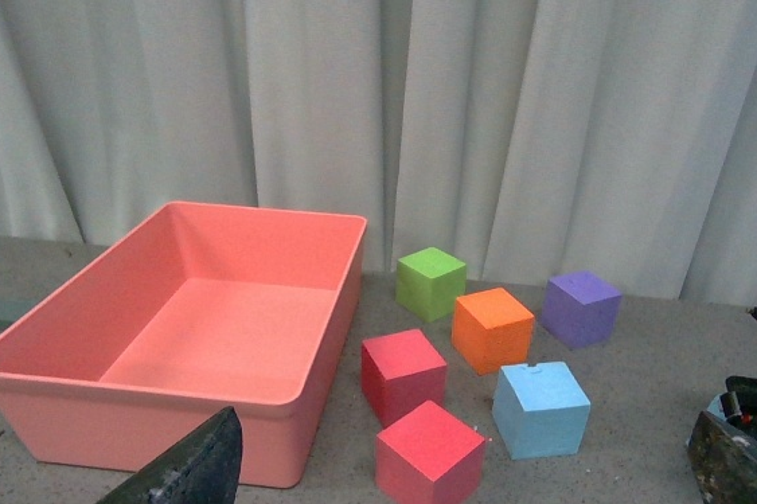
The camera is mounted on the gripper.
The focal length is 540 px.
Q1. How wide is the block at (429, 450) from the gripper's point of view in centimeters?
A1. 8.3

